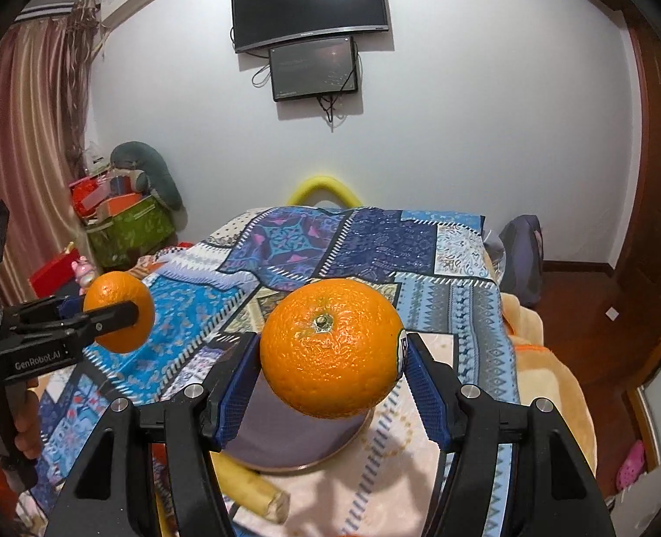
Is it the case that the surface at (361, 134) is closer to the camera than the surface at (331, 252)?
No
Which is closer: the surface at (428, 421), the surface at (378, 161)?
The surface at (428, 421)
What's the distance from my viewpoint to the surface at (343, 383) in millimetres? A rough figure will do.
88mm
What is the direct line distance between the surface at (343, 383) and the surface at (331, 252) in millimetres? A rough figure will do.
466mm
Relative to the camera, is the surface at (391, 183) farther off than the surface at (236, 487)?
Yes
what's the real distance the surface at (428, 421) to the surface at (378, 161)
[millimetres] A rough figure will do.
1296mm
